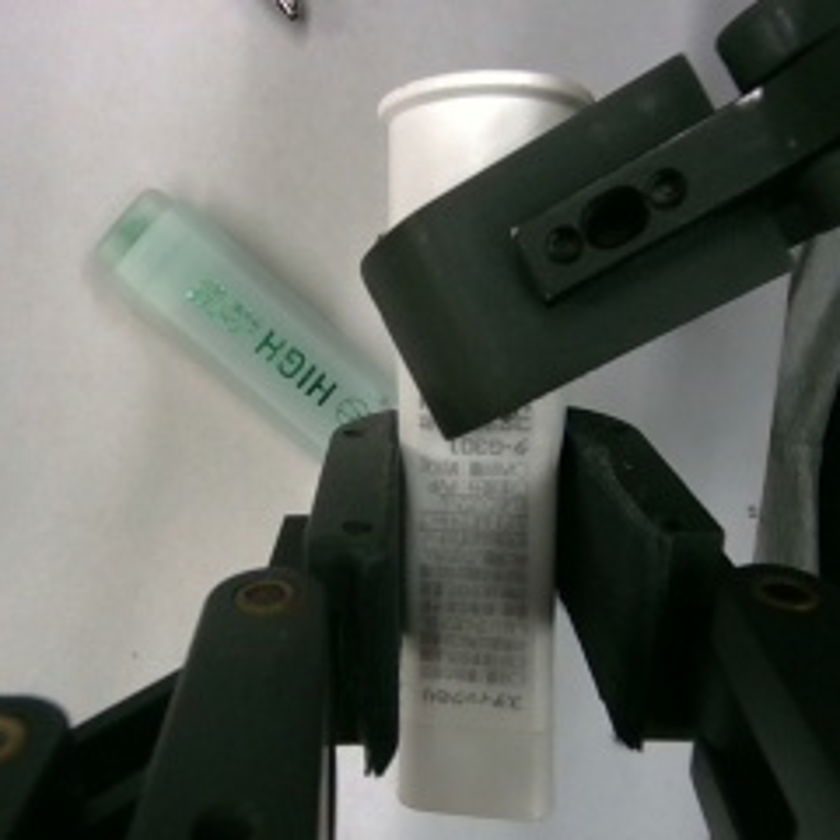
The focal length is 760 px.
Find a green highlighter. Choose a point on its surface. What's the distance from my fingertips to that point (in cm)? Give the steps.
Where the fingertips would meet: pixel (481, 470), depth: about 11.4 cm
Green highlighter: pixel (201, 288), depth: about 15.9 cm
Ahead = object depth - fingertip depth = 15.9 - 11.4 = 4.5 cm
Right of the fingertips: about -5.5 cm
Down from the fingertips: about -3.5 cm
Total distance = sqrt(ahead^2 + right^2 + down^2) = sqrt(4.5^2 + (-5.5)^2 + (-3.5)^2) = 7.9 cm
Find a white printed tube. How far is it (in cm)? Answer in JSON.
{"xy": [460, 117], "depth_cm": 7.9}
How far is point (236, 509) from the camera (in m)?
0.18
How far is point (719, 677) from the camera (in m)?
0.07
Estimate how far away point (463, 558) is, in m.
0.09
